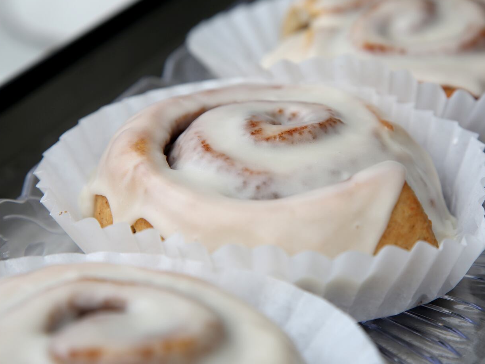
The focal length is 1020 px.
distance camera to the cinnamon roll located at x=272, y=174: 0.25 meters.
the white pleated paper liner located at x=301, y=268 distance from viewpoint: 0.24 meters.
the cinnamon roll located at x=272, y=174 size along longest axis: 0.09 meters.
